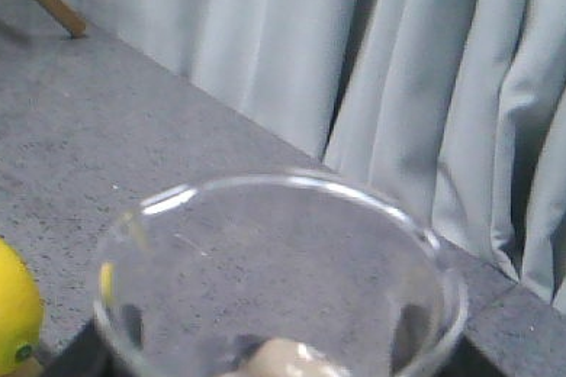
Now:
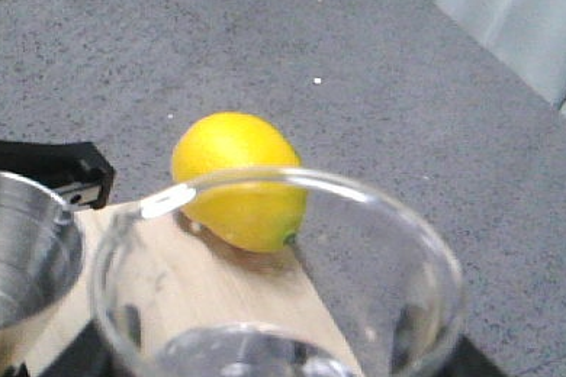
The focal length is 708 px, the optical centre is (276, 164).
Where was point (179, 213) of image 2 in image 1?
moved
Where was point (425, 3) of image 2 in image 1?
[181, 83]
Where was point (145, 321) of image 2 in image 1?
moved
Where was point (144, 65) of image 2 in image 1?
out of view
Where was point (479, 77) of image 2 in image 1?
[241, 144]
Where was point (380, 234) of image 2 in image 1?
moved
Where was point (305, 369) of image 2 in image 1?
moved
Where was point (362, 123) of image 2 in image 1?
[121, 211]
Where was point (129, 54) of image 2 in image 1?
out of view
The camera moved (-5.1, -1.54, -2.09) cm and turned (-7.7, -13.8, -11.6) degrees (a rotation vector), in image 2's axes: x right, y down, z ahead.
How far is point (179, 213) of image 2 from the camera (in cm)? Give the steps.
In image 1: it moved, so can't triangulate
Estimated depth ≈ 11.0 cm
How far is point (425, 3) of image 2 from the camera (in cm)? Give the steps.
In image 1: (181, 83)
Lens distortion: small
Without the rotation = (181, 83) rotated by (7.7, 13.8, 11.6) degrees = (380, -16)
Shift in x = 380 − 425 = -45 px
Pixels from centre = 380 − 276 = 104 px
Depth = (focal length × move right − pixels from centre × move ahead) / shift = (708 × (-5.1) − 104 × (-2.09)) / (-45) = (-3610.8 − (-217.36)) / (-45) = -3393.44 / (-45) = 75.4 cm
